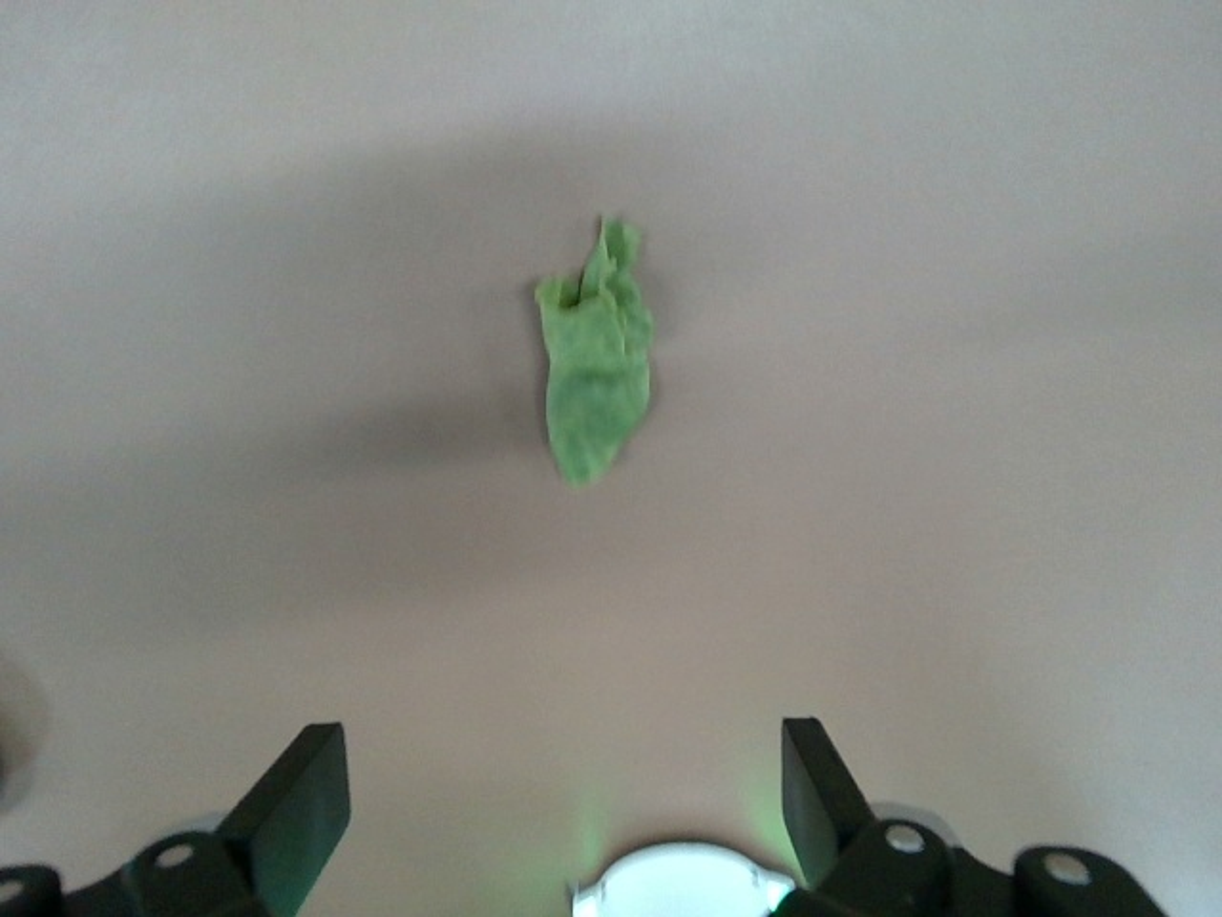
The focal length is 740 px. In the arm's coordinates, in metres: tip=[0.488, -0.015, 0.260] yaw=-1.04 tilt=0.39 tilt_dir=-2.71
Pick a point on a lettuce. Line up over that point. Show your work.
Lettuce: at (598, 369)
Going straight down, the gripper lands at: (606, 351)
Error right in the image ≈ -0.004 m
Error up in the image ≈ -0.010 m
Image right, in the arm's axes = (cos(yaw), sin(yaw)) = (cos(-1.04), sin(-1.04)) = (0.506, -0.862)
Image up, in the arm's axes = (-sin(yaw), cos(yaw)) = (0.862, 0.506)
Move = error right × image right + error up × image up = -0.004 × (0.506, -0.862) + (-0.010) × (0.862, 0.506) = (-0.011, -0.002) m
New position = tip + move = (0.488, -0.015) + (-0.011, -0.002) = (0.477, -0.017) m
Length of the move = √((-0.011)² + (-0.002)²) = 0.011 m
Lined up to begin with (within 0.02 m)? 0.011 < 0.02, so yes
